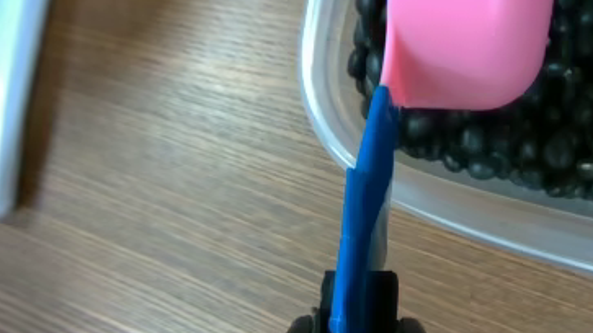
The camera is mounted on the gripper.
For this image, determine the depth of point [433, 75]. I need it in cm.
12.1
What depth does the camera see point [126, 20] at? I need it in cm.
26.5
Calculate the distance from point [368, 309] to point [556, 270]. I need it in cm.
12.8
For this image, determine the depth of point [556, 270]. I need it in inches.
7.2
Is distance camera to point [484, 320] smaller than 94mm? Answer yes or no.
No
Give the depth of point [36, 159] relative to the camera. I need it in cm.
28.8
